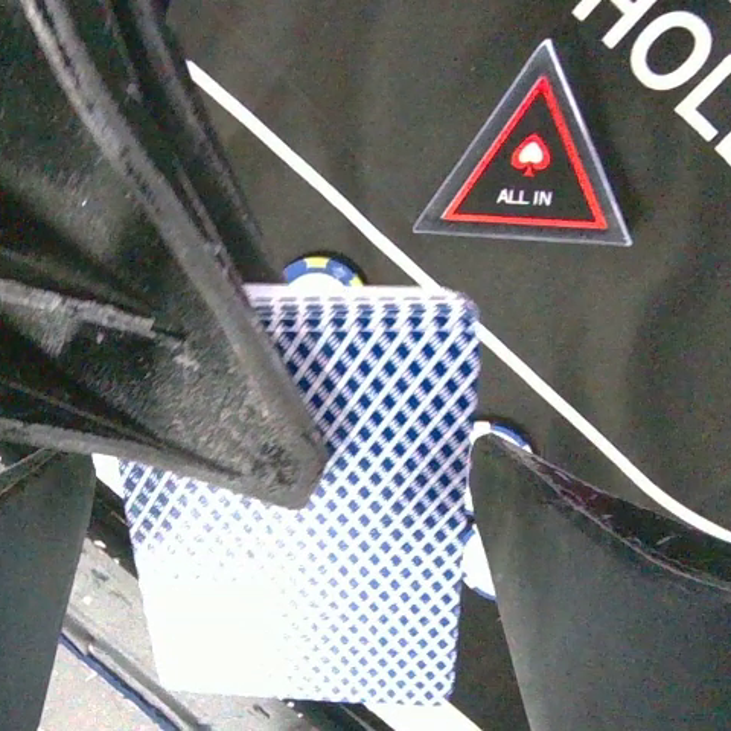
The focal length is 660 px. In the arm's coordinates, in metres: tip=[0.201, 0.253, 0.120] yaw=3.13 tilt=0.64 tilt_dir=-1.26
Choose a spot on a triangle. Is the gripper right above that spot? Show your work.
Triangle: pixel (524, 191)
Going straight down, the gripper lands at: (277, 445)
Offset right in the image ≈ 0.060 m
Offset up in the image ≈ 0.054 m
Image right, in the arm's axes = (cos(yaw), sin(yaw)) = (cos(3.13), sin(3.13)) = (-1.000, 0.012)
Image up, in the arm's axes = (-sin(yaw), cos(yaw)) = (-0.012, -1.000)
Move = offset right * image right + offset up * image up = 0.060 * (-1.000, 0.012) + 0.054 * (-0.012, -1.000) = (-0.061, -0.053) m
Goal = tip + move = (0.201, 0.253) + (-0.061, -0.053) = (0.140, 0.200) m
Distance to move = sqrt((-0.061)^2 + (-0.053)^2) = 0.081 m
Lined up (within 0.02 m)? 0.081 >= 0.02, so no
